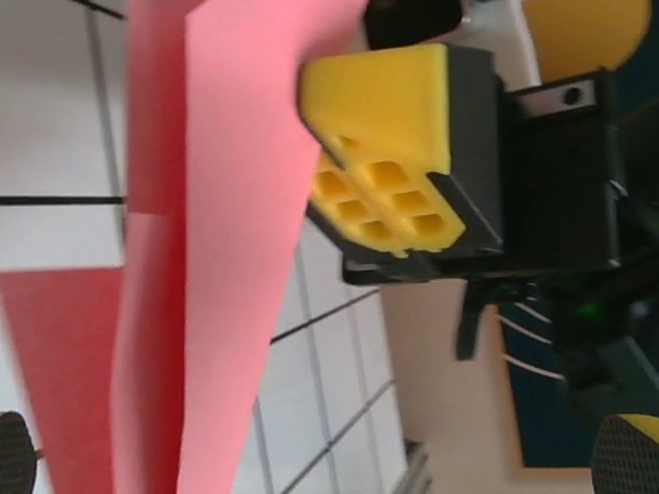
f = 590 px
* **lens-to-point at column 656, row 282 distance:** 24.7cm
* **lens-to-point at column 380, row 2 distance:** 21.7cm
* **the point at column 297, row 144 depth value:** 13.8cm
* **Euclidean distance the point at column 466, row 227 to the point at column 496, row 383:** 59.0cm
